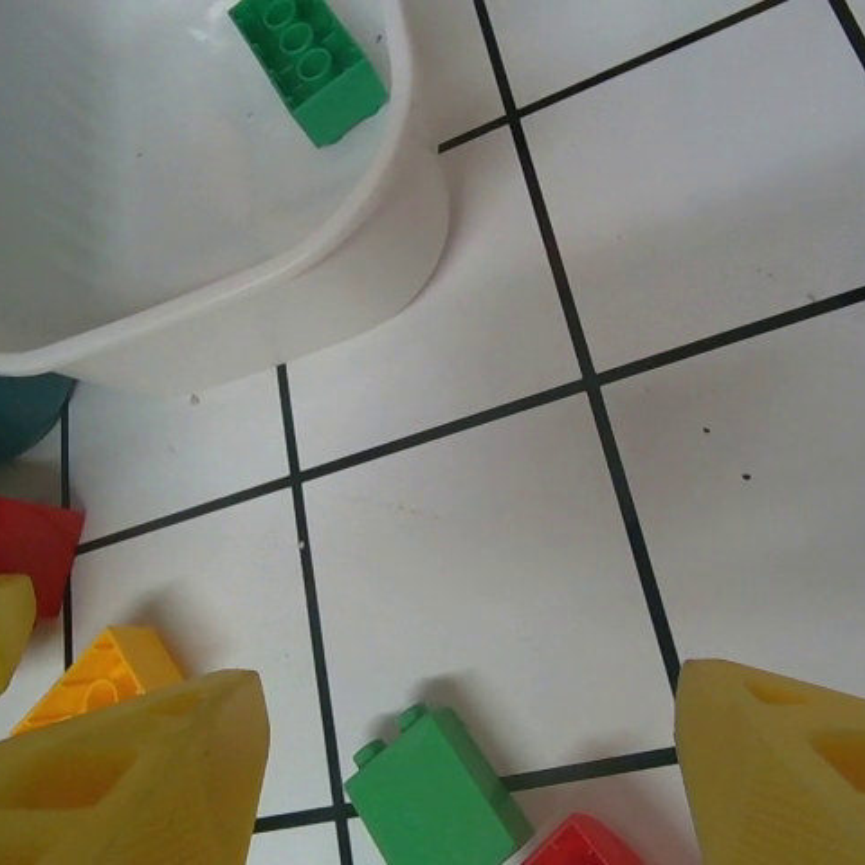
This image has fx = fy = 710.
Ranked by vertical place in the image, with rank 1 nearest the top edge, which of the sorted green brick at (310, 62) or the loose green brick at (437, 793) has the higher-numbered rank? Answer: the loose green brick
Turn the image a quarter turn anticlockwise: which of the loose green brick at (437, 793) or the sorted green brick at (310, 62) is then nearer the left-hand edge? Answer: the sorted green brick
